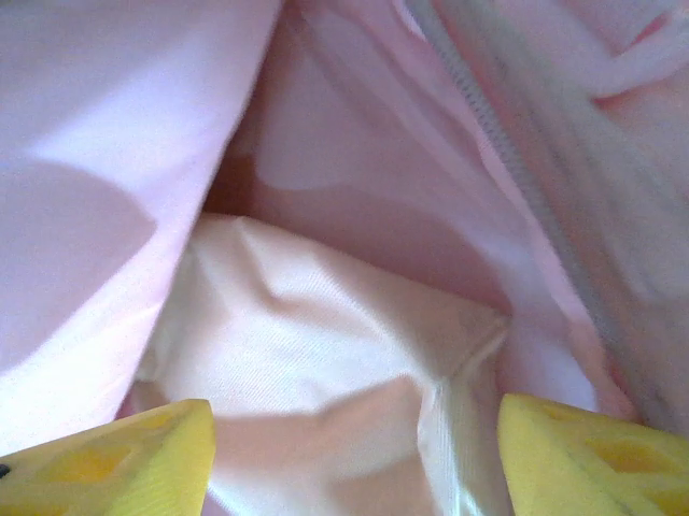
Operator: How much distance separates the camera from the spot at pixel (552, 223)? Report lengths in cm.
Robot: 10.3cm or so.
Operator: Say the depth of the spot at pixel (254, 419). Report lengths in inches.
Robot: The camera is 5.8in from the spot at pixel (254, 419).
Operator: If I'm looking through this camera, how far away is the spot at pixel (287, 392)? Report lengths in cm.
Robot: The depth is 14.1cm.
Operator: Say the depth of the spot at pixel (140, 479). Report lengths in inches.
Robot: Around 2.5in.
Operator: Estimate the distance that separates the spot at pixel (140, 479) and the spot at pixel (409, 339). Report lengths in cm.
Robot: Close to 6.9cm.
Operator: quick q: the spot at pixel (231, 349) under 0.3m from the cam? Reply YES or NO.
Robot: YES.
